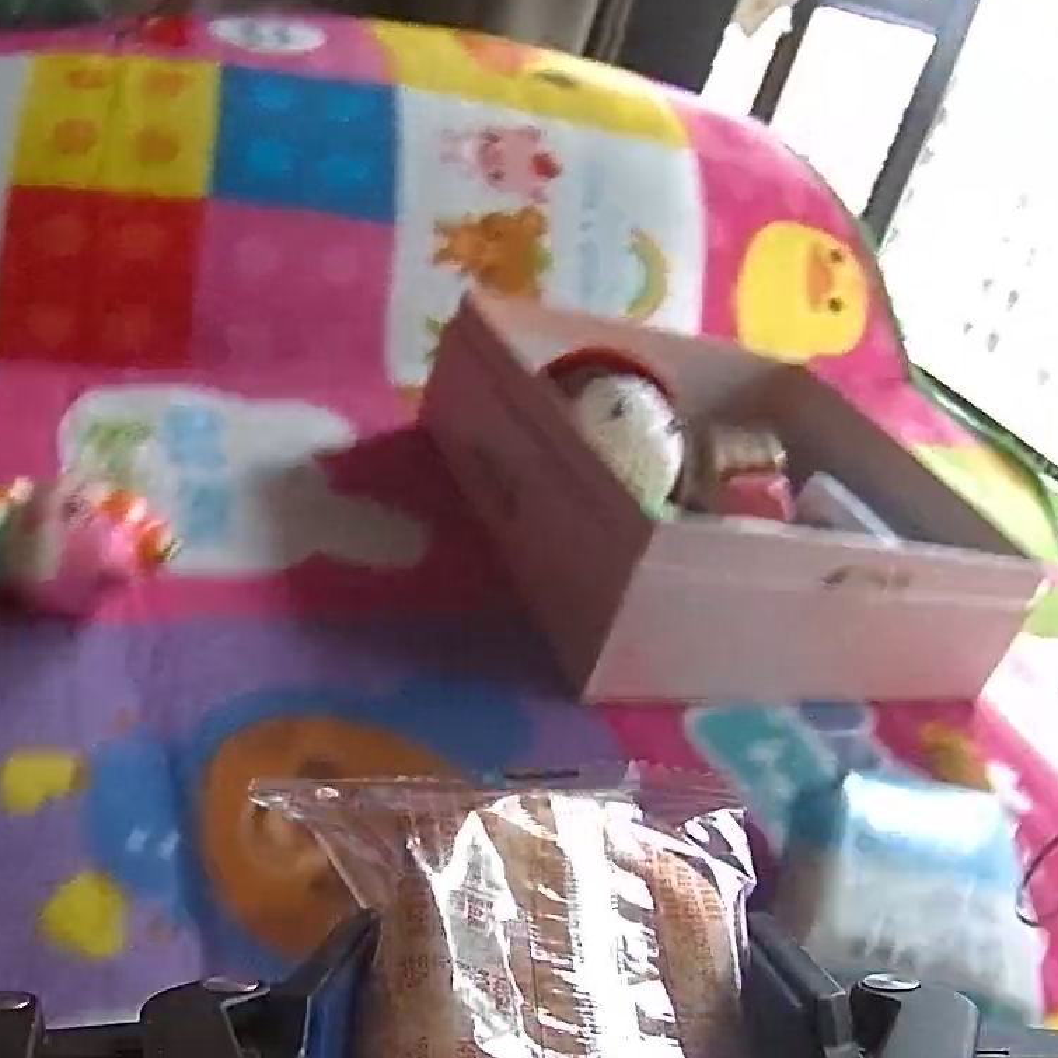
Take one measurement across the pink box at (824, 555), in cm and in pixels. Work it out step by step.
Real size ≈ 24.2 cm
Edges: (458, 480), (1031, 598)
Size in pixels = √((1031 - 458)² + (598 - 480)²) = 585 px
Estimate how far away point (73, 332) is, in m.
0.436
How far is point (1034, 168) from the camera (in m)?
2.342
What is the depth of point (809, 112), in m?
2.985
